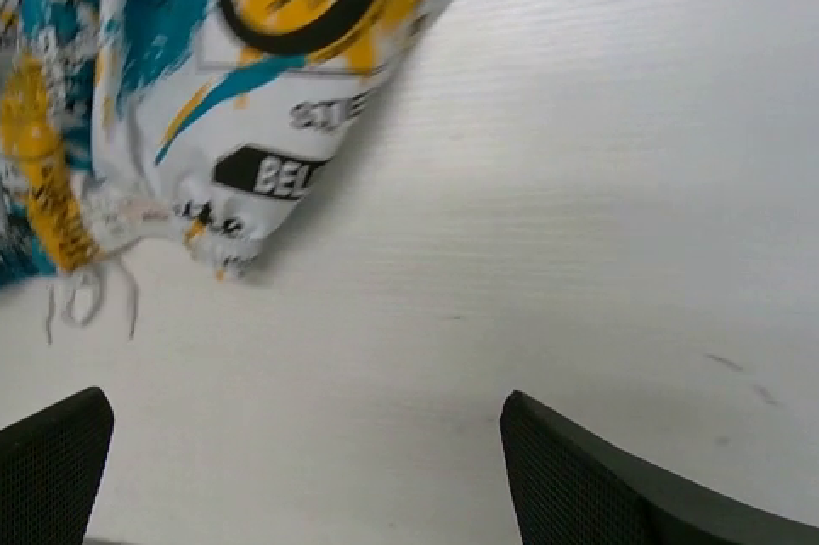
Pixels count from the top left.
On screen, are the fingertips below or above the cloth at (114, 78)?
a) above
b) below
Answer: b)
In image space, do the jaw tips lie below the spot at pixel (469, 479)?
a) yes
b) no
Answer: b)
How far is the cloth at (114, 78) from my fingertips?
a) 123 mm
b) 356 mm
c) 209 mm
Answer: c)
